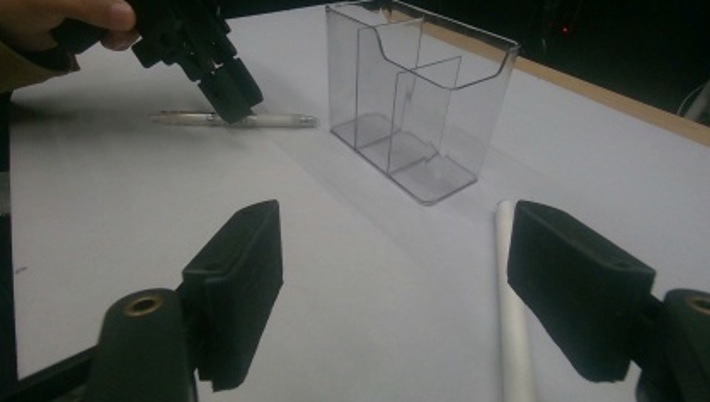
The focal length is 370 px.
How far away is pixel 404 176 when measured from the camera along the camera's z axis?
0.859 feet

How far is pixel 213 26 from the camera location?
29.1 centimetres

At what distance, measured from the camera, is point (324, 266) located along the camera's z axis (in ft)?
0.71

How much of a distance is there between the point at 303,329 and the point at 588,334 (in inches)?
5.45

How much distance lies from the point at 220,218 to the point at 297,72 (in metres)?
0.25

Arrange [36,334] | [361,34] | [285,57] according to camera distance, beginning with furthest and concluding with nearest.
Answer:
[285,57], [361,34], [36,334]

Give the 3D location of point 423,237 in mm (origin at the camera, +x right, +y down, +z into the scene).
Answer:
(43, 23, 236)

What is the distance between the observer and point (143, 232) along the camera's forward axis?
22.8 centimetres

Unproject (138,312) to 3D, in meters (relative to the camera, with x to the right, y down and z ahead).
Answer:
(-0.036, 0.019, 0.062)

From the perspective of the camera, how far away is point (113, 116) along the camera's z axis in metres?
0.33

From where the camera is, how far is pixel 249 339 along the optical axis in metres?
0.07

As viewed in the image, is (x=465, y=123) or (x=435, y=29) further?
(x=435, y=29)

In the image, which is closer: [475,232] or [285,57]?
[475,232]

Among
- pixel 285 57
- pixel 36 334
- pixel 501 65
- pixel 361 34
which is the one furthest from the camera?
pixel 285 57

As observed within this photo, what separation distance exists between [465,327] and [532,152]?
0.629 ft

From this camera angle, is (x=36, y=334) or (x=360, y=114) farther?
(x=360, y=114)

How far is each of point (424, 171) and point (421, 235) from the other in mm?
42

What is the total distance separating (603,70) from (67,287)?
2.04 m

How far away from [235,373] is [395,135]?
0.662 ft

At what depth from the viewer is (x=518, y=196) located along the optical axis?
27.1 centimetres

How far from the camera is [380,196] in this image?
0.27 m

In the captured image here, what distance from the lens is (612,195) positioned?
0.28 meters

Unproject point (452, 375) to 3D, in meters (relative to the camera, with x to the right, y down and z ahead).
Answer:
(0.045, 0.081, 0.170)
